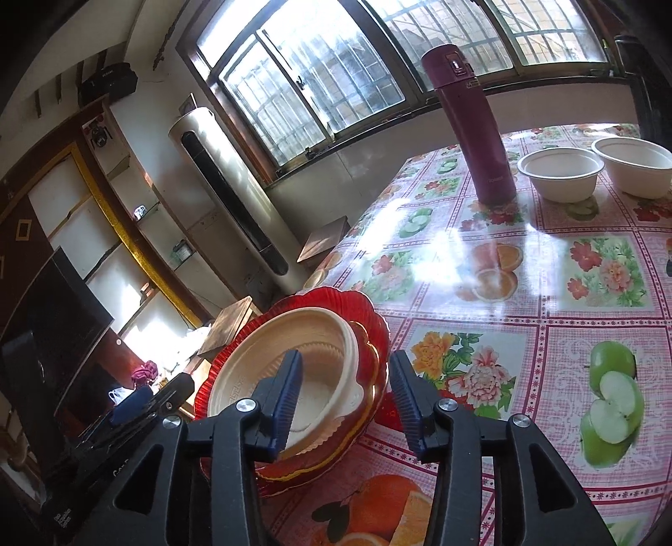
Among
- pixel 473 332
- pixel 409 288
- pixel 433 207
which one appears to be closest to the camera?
pixel 473 332

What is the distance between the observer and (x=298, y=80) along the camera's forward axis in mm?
1277

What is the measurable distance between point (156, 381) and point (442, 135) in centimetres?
235.3

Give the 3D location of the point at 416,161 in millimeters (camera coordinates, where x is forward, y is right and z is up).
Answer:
(614, 198, 342)

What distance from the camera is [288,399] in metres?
0.093

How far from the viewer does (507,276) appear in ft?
0.675

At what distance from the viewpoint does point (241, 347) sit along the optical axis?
0.755 feet

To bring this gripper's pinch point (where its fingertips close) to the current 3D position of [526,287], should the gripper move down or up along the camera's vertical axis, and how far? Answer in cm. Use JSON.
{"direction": "up", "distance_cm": 3.8}

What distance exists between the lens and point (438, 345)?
19.6cm

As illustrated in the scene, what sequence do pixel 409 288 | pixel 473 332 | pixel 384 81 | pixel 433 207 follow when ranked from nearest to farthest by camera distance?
pixel 473 332 < pixel 409 288 < pixel 433 207 < pixel 384 81

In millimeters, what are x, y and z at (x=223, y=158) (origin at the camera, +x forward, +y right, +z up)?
(1530, -847, 929)

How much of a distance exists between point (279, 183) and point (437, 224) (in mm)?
1828

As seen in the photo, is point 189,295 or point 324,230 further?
point 189,295

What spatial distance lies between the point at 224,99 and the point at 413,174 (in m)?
1.985

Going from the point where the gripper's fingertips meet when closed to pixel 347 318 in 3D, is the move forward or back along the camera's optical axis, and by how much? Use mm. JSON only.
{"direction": "forward", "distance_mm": 94}

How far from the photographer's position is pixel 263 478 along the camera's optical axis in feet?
0.382

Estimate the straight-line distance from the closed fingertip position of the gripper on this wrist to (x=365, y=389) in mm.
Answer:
29

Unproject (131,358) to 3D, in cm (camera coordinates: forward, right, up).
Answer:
(138.9, -156.8, -51.0)

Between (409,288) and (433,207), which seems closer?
(409,288)

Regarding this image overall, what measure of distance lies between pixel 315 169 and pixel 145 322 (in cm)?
167.5

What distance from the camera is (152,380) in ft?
4.624

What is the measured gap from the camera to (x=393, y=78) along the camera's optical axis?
1111mm

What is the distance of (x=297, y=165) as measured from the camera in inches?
70.60

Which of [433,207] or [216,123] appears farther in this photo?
[216,123]

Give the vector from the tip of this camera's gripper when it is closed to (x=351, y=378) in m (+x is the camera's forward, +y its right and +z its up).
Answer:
(0.022, 0.004, -0.018)

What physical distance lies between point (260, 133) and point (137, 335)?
73.66 inches

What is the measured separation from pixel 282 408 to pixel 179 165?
7.322 ft
